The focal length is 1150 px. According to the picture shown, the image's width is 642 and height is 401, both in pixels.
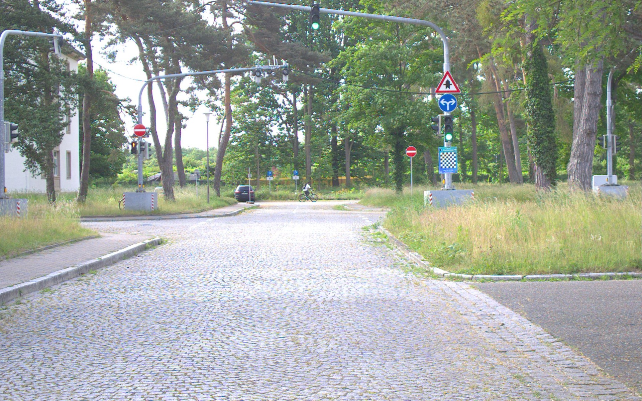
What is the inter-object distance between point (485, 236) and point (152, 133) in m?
35.8

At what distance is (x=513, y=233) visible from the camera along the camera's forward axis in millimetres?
21237

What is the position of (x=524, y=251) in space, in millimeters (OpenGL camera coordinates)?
(3337, -893, -18587)

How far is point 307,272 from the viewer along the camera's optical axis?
725 inches

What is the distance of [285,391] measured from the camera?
27.2 feet

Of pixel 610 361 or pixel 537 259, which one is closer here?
pixel 610 361

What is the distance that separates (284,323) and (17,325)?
301 centimetres

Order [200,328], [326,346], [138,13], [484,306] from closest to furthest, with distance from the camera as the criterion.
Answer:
[326,346] → [200,328] → [484,306] → [138,13]

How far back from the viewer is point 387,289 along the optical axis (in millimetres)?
15666

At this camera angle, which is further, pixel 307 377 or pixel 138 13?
pixel 138 13

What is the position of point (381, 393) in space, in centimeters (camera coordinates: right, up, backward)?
(45, -141, -824)

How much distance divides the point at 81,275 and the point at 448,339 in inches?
379

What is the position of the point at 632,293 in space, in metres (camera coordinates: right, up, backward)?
(4.05, -1.25, -14.79)

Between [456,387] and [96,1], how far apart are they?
54.0 m

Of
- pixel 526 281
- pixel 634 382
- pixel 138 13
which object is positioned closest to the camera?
pixel 634 382

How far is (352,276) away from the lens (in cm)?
1774

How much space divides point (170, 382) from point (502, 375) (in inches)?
105

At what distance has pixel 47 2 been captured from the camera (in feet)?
168

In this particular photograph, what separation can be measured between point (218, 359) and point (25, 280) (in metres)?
8.52

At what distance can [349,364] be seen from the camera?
9427 mm

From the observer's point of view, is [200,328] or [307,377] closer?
[307,377]

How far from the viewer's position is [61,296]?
15841mm

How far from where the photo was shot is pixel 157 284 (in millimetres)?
16975
